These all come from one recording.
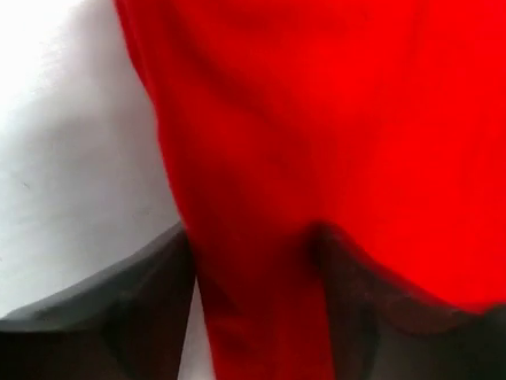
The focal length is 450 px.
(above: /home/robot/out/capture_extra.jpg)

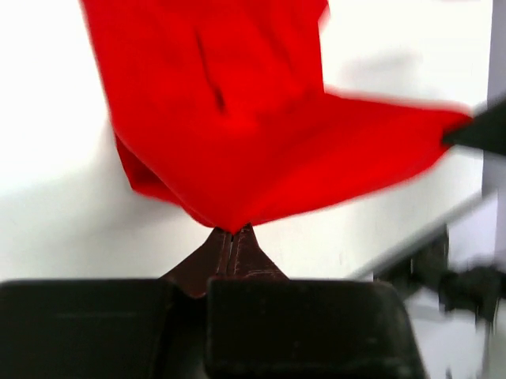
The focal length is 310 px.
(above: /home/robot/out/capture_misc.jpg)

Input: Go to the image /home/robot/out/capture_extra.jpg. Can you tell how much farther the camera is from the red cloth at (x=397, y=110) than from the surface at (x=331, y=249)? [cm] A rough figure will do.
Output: 3
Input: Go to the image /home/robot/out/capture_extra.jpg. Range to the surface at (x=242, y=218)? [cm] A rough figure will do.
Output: 13
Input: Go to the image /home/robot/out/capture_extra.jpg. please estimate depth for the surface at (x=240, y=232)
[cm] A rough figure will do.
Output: 14
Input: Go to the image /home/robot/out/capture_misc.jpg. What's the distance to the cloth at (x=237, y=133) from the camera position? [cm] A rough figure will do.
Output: 30
